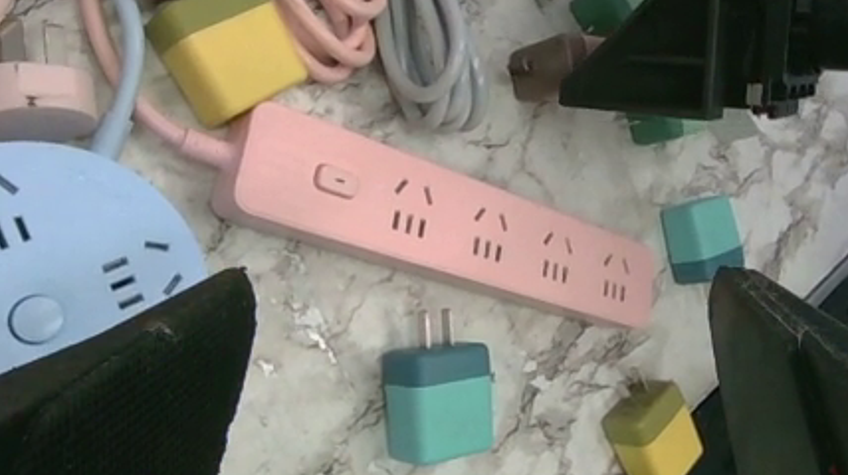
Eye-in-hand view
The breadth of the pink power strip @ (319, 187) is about 4.5 centimetres.
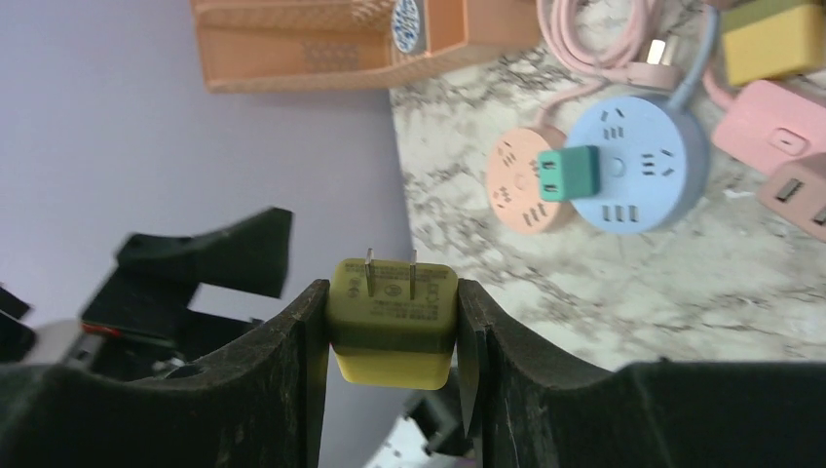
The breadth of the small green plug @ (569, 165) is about 4.8 centimetres.
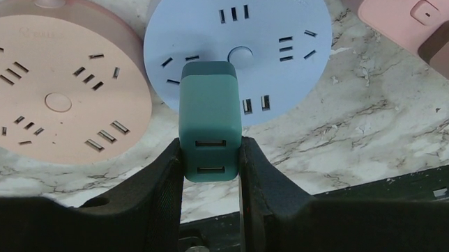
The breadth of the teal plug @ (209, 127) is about 2.5 centimetres.
